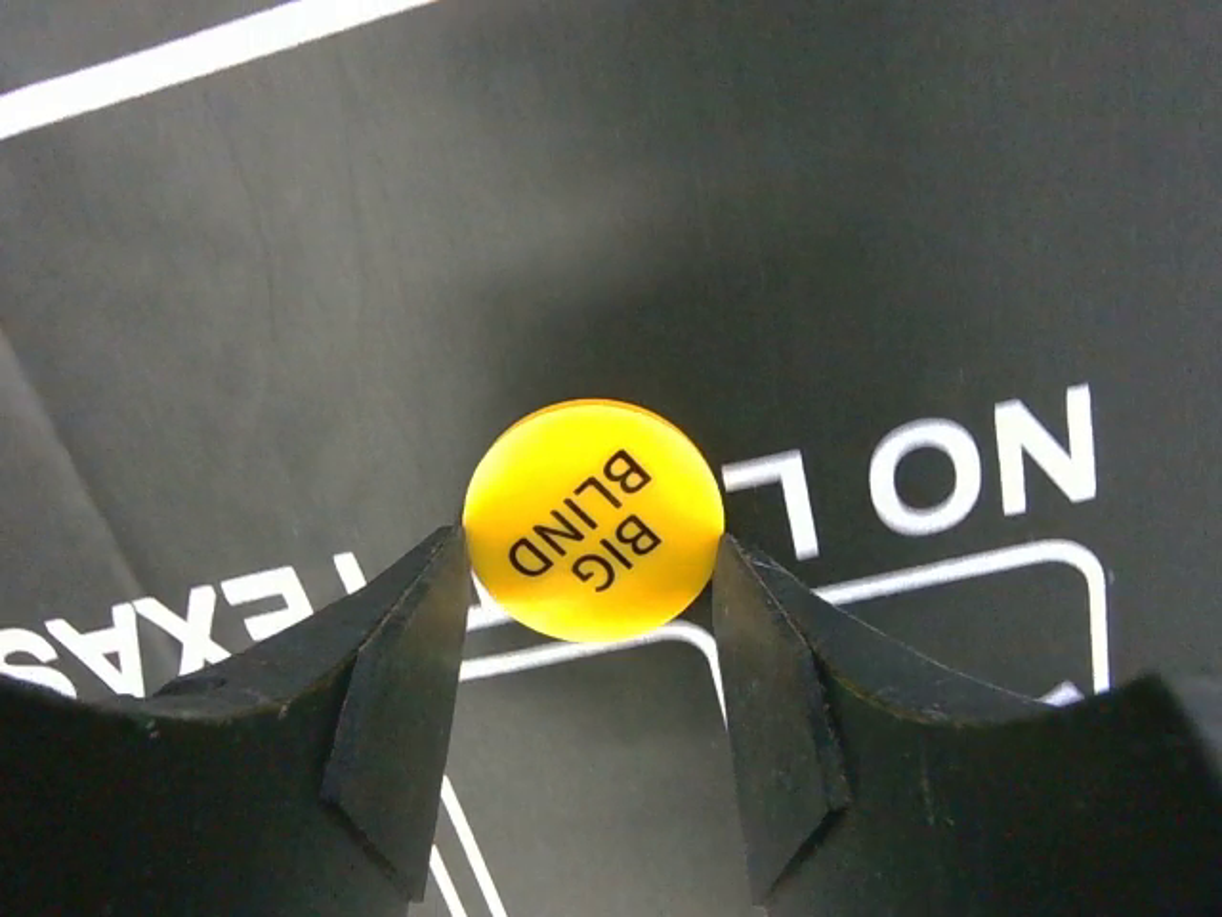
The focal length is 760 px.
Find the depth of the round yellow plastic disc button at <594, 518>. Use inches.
6
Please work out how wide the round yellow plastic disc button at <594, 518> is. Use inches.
2
